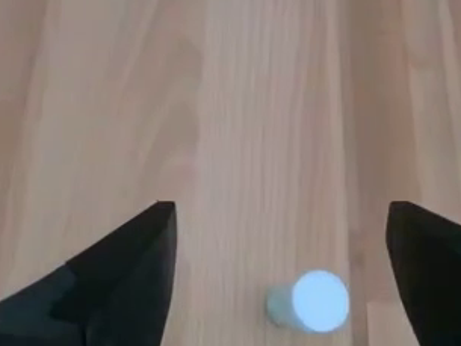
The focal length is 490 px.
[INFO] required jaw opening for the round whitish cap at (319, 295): 1.0 inches
